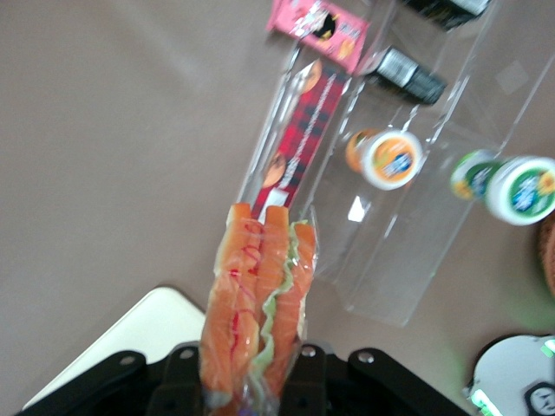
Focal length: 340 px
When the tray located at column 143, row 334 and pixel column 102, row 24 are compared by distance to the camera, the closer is pixel column 102, row 24.
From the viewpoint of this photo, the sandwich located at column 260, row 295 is 0.124 m away.
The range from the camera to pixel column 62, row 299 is 0.531 m.
